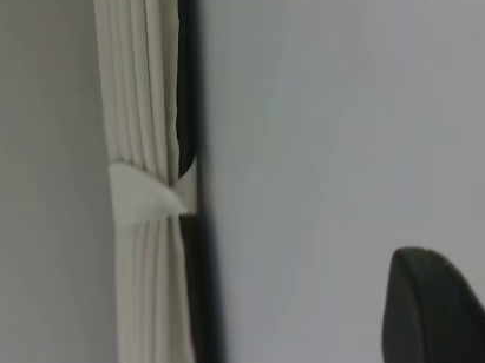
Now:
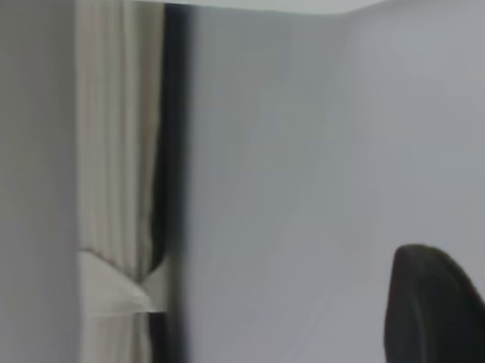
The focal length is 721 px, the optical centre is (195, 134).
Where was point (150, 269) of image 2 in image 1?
[179, 172]
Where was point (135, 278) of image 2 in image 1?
[165, 182]
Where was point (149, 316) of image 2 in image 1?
[180, 219]
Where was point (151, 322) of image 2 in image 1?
[182, 224]
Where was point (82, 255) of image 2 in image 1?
[112, 167]
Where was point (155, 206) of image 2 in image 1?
[178, 111]
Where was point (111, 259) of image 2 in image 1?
[141, 165]
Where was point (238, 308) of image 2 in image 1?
[272, 184]
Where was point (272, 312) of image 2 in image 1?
[305, 176]
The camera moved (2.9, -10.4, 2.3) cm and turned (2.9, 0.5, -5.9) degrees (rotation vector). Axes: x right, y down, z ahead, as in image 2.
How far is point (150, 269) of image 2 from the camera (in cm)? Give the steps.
Same point in image 1: (179, 172)
Lens distortion: small
Corrected for the turn = (179, 172) rotated by (-2.9, -0.5, 5.9) degrees = (167, 206)
Disparity in y = 206 - 269 = -63 px
Pixels from centre = 206 - 134 = 72 px
Depth = (focal length * move down - pixels from centre * move ahead) / disparity = (721 * (-10.4) - 72 * 2.3) / (-63) = (-7498.4 - 165.6) / (-63) = -7664 / (-63) = 121.7 cm
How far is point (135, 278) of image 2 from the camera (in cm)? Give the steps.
Same point in image 1: (165, 182)
Lens distortion: small
Corrected for the turn = (165, 182) rotated by (-2.9, -0.5, 5.9) degrees = (152, 215)
Disparity in y = 215 - 278 = -63 px
Pixels from centre = 215 - 134 = 81 px
Depth = (focal length * move down - pixels from centre * move ahead) / disparity = (721 * (-10.4) - 81 * 2.3) / (-63) = (-7498.4 - 186.3) / (-63) = -7684.7 / (-63) = 122.0 cm
